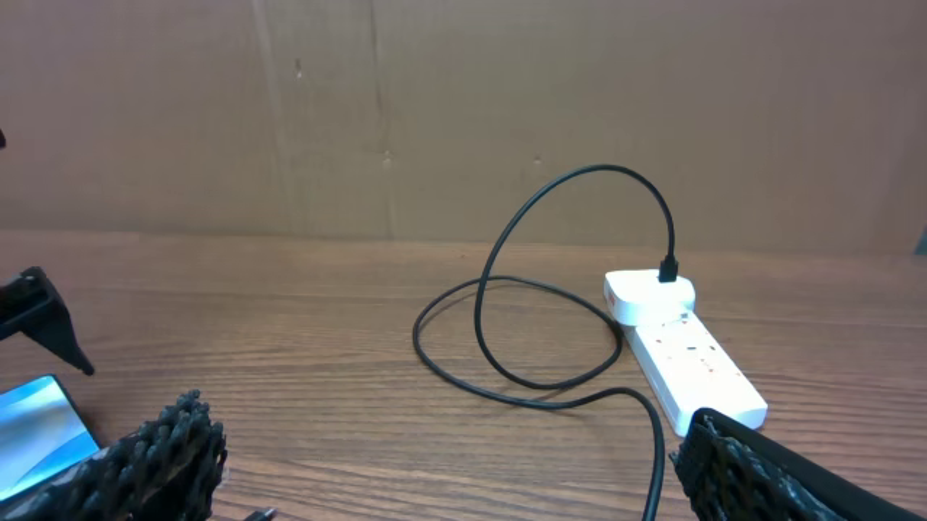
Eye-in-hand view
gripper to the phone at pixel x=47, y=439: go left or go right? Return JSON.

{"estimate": "left"}

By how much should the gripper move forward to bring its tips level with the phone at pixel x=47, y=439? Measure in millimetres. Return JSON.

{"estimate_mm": 160}

